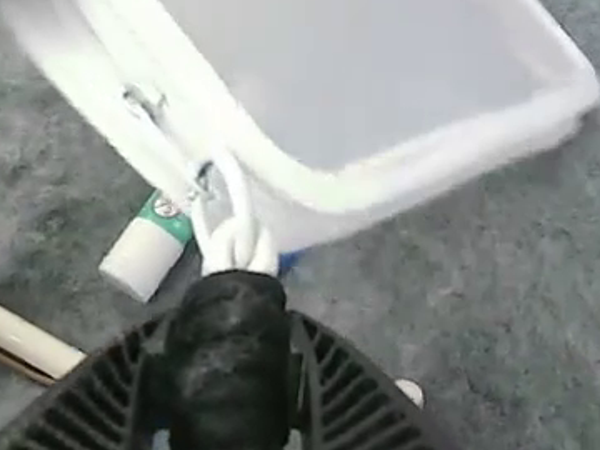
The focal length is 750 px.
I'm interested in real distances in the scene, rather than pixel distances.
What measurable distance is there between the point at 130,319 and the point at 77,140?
68mm

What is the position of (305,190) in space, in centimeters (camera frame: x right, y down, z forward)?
(0.1, -0.7, 15.4)

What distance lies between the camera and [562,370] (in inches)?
10.79

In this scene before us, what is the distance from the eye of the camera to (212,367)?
0.111 metres

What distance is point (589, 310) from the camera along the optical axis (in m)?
0.283

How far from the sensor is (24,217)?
10.15 inches

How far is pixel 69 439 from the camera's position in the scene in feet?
0.312

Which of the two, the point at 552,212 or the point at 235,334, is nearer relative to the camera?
the point at 235,334

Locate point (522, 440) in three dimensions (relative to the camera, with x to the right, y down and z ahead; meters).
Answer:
(0.077, 0.075, 0.264)

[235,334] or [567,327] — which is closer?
[235,334]

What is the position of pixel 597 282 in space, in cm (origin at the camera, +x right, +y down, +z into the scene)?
(11.2, 2.2, 28.8)

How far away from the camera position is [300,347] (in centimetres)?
11.9

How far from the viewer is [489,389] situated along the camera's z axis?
0.267m

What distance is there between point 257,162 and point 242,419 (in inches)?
2.28

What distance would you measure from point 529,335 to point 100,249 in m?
0.157

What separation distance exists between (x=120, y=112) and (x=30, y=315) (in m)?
0.114

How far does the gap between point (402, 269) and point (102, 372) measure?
0.178m

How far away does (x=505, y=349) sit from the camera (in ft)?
0.896

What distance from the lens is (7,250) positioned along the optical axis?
25.4 centimetres

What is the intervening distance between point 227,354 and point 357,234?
16.8cm

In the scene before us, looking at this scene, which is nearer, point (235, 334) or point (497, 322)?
point (235, 334)
